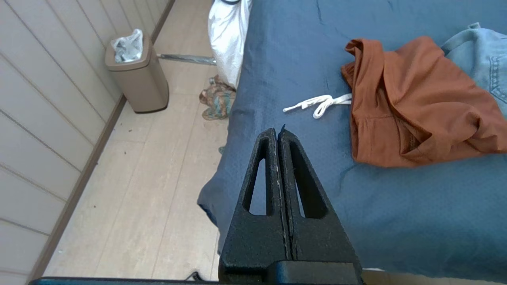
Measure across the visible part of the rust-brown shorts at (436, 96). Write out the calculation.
Physical span ~ 24.8 cm
Edges: (351, 107), (484, 90)
Span in the image = sqrt((484 - 351)**2 + (107 - 90)**2) = 134 px
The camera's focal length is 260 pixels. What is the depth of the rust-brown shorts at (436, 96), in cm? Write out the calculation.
Depth = focal length * physical span / span in the image = 260 * 24.8 / 134 = 48.1 cm
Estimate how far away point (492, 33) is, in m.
0.501
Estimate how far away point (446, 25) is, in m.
0.664
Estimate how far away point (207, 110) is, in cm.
128.7
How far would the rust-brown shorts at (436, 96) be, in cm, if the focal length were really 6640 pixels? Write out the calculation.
Depth = focal length * physical span / span in the image = 6640 * 24.8 / 134 = 1228.9 cm
